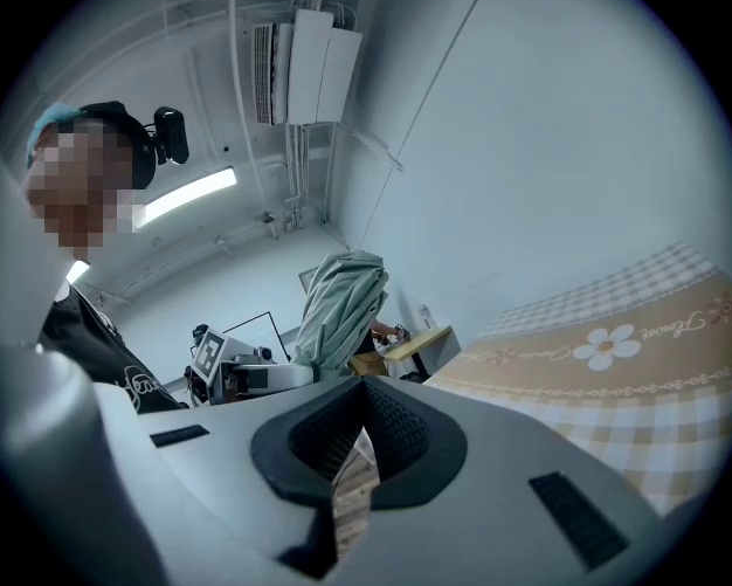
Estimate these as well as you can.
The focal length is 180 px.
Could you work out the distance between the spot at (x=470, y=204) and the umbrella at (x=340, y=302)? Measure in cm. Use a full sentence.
Measured in 3D, the distance from the spot at (x=470, y=204) to the umbrella at (x=340, y=302) is 114.4 centimeters.
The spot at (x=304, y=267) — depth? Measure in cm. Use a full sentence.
The spot at (x=304, y=267) lies at roughly 274.4 centimeters from the camera.
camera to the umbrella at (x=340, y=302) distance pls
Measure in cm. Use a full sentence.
Measured from the camera, the umbrella at (x=340, y=302) is 17.2 centimeters away.
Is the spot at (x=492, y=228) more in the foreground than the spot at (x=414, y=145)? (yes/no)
yes
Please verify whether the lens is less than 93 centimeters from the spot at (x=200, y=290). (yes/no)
no
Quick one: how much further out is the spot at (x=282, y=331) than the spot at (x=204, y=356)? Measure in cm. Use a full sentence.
The extra depth of the spot at (x=282, y=331) over the spot at (x=204, y=356) is 222.1 centimeters.
